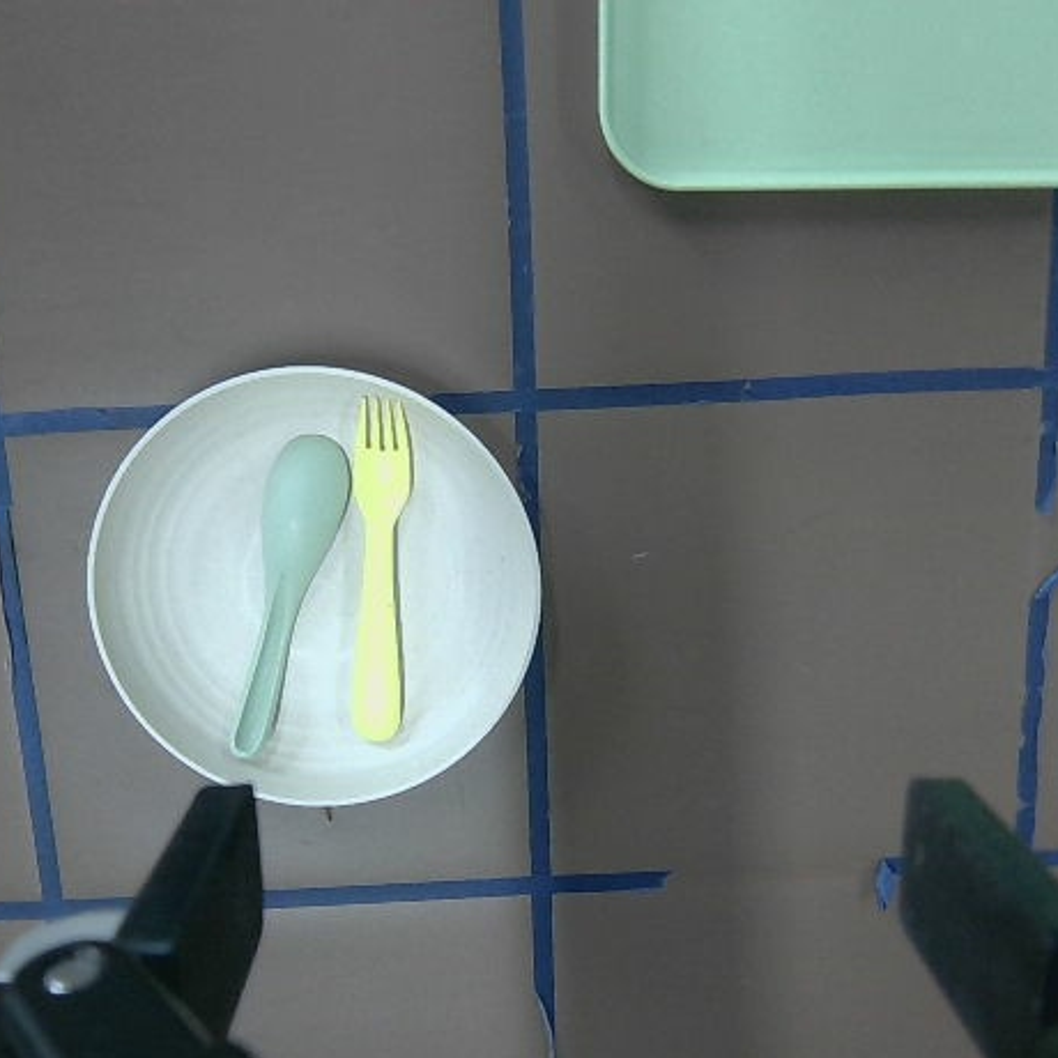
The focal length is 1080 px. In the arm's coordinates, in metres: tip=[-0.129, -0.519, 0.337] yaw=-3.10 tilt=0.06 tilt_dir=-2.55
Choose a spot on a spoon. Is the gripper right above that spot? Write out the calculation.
Spoon: at (307, 493)
Going straight down, the gripper lands at: (505, 510)
Offset right in the image ≈ -0.088 m
Offset up in the image ≈ 0.009 m
Image right, in the arm's axes = (cos(yaw), sin(yaw)) = (cos(-3.10), sin(-3.10)) = (-0.999, -0.042)
Image up, in the arm's axes = (-sin(yaw), cos(yaw)) = (0.042, -0.999)
Move = offset right × image right + offset up × image up = -0.088 × (-0.999, -0.042) + 0.009 × (0.042, -0.999) = (0.088, -0.005) m
Goal = tip + move = (-0.129, -0.519) + (0.088, -0.005) = (-0.041, -0.524) m
Distance to move = √(0.088² + (-0.005)²) = 0.088 m
Lined up (within 0.02 m)? 0.088 ≥ 0.02, so no
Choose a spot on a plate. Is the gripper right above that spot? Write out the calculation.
Plate: at (173, 580)
Going straight down, the gripper lands at: (505, 510)
Offset right in the image ≈ -0.151 m
Offset up in the image ≈ -0.032 m
Image right, in the arm's axes = (cos(yaw), sin(yaw)) = (cos(-3.10), sin(-3.10)) = (-0.999, -0.042)
Image up, in the arm's axes = (-sin(yaw), cos(yaw)) = (0.042, -0.999)
Move = offset right × image right + offset up × image up = -0.151 × (-0.999, -0.042) + (-0.032) × (0.042, -0.999) = (0.150, 0.038) m
Goal = tip + move = (-0.129, -0.519) + (0.150, 0.038) = (0.021, -0.481) m
Distance to move = √(0.150² + 0.038²) = 0.155 m
Lined up (within 0.02 m)? 0.155 ≥ 0.02, so no
